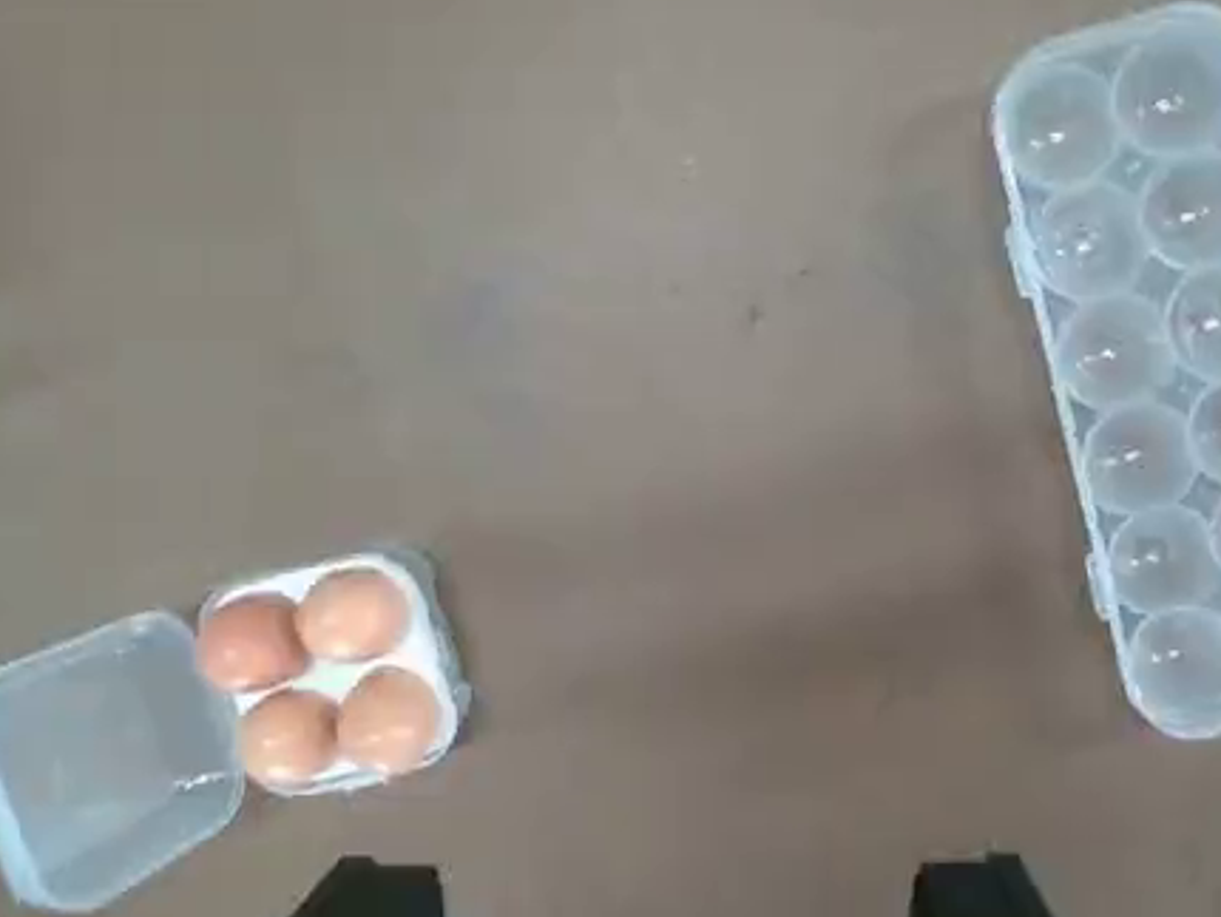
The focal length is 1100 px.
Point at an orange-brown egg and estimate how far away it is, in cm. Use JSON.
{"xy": [390, 714], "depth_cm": 47.6}
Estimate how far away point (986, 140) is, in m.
0.47
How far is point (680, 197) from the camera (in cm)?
47.8
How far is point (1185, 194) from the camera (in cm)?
46.3
